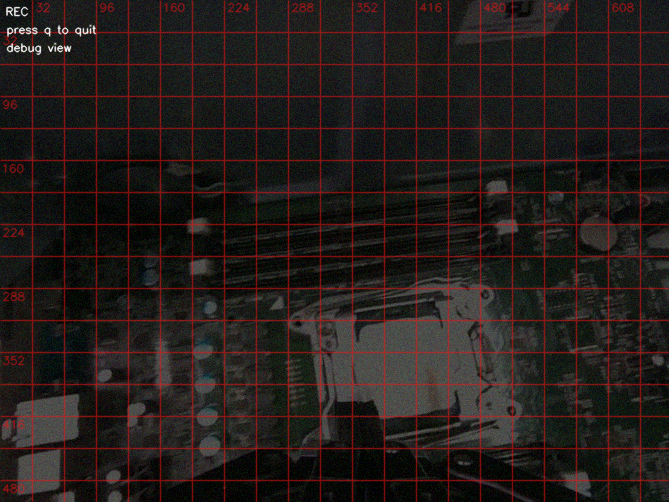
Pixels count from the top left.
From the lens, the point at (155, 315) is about 20.0cm away.
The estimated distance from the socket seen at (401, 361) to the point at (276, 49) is 13.9cm.
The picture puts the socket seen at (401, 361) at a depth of 19.1cm.
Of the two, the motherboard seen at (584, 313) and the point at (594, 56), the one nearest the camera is the point at (594, 56).
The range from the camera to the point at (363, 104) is 14.9cm.
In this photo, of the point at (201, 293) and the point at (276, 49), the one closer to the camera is the point at (276, 49).
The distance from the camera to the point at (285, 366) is 19.6cm.
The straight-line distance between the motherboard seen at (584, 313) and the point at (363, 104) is 15.6cm.
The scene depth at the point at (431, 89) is 14.5cm.
